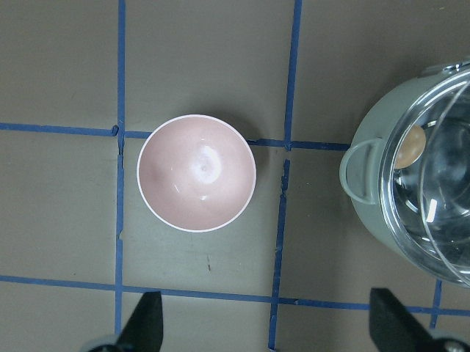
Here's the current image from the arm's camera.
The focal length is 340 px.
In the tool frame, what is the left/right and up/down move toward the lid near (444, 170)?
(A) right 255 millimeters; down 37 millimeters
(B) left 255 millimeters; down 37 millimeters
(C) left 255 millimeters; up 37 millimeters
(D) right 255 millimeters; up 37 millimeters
(D)

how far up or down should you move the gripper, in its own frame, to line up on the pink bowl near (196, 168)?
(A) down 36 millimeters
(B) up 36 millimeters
(B)

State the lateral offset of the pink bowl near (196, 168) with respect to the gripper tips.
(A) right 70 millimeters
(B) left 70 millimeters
(B)

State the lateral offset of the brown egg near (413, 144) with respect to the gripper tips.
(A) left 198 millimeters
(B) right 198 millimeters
(B)

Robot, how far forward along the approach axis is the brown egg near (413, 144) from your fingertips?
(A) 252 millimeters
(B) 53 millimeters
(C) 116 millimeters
(A)

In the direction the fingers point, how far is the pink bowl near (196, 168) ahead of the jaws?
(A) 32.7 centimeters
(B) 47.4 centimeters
(A)

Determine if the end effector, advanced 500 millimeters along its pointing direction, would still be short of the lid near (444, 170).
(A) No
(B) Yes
(A)

